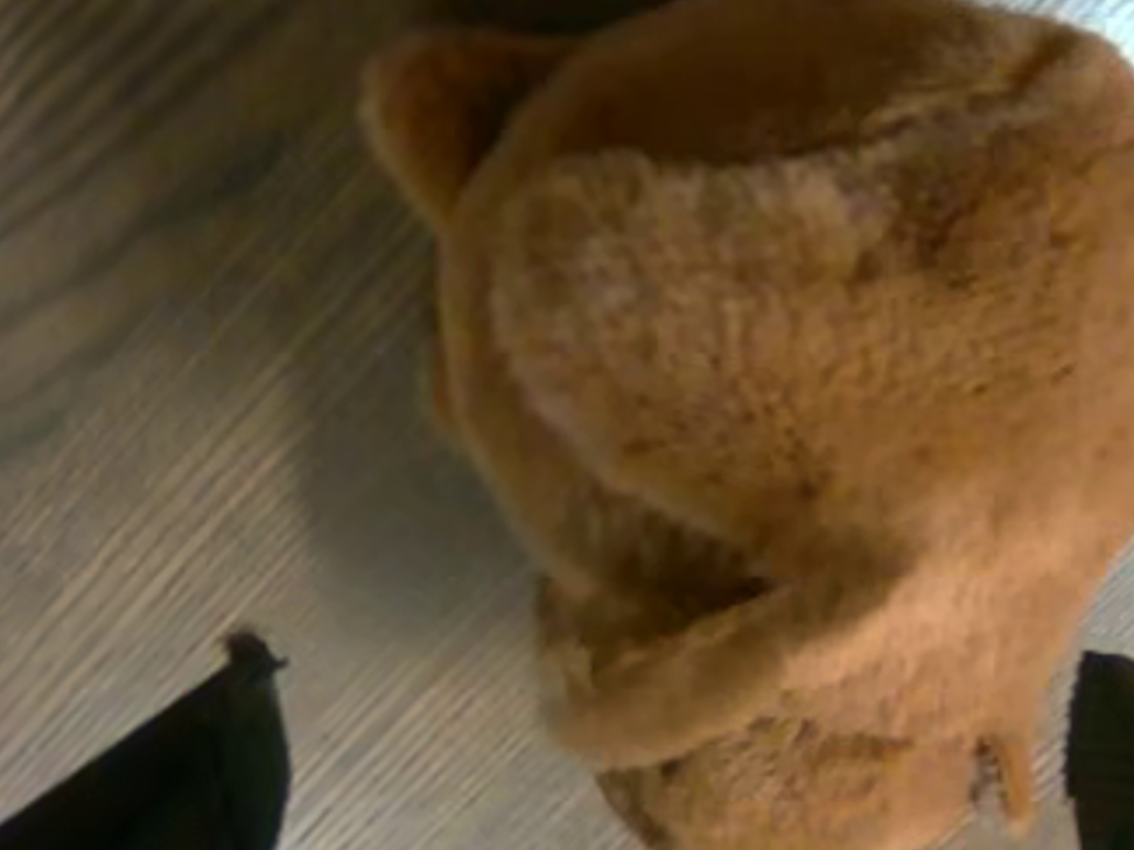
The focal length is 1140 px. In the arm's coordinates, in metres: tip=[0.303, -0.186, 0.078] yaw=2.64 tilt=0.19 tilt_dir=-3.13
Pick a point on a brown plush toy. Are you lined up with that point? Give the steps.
Brown plush toy: at (803, 204)
Where the gripper would land: (625, 641)
Offset right in the image: about 0.015 m
Offset up in the image: about 0.041 m
Image right, in the arm's axes = (cos(yaw), sin(yaw)) = (cos(2.64), sin(2.64)) = (-0.877, 0.481)
Image up, in the arm's axes = (-sin(yaw), cos(yaw)) = (-0.481, -0.877)
Move = offset right * image right + offset up * image up = 0.015 * (-0.877, 0.481) + 0.041 * (-0.481, -0.877) = (-0.033, -0.029) m
New position = tip + move = (0.303, -0.186) + (-0.033, -0.029) = (0.270, -0.215) m
Distance to move = sqrt((-0.033)^2 + (-0.029)^2) = 0.044 m
Lined up (within 0.02 m)? 0.044 >= 0.02, so no
